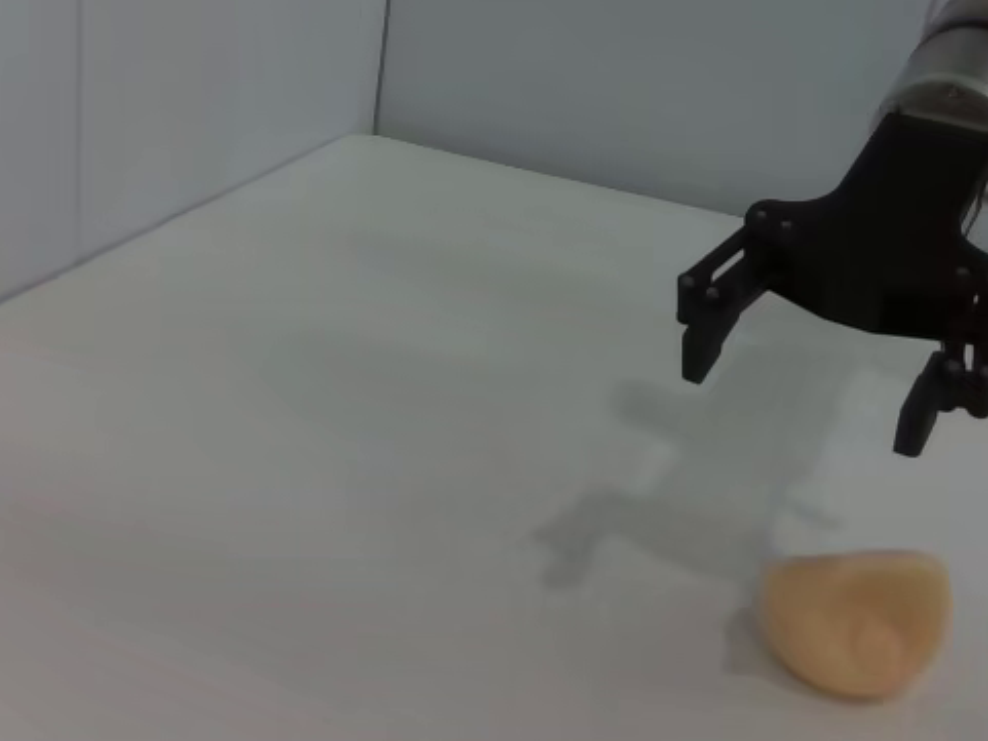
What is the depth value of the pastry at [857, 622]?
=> Approximately 42.7 cm
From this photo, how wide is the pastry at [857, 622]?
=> Approximately 6.5 cm
